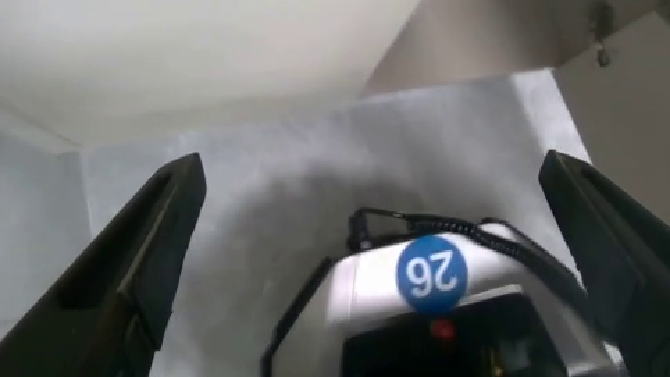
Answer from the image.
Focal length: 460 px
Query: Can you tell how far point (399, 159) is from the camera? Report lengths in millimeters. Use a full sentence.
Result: In this image, the depth of point (399, 159) is roughly 825 mm.
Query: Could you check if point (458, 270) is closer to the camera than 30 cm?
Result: no
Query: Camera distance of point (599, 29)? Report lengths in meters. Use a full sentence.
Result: The z-distance from the camera to point (599, 29) is 0.665 m.
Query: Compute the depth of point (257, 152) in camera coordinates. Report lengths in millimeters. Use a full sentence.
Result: Point (257, 152) has a depth from the camera of 773 mm.
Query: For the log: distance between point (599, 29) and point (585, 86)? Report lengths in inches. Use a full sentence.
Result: The 3D distance between point (599, 29) and point (585, 86) comes to 3.5 in.
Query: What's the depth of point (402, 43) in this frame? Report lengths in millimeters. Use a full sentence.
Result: The camera sees point (402, 43) at a depth of 711 mm.
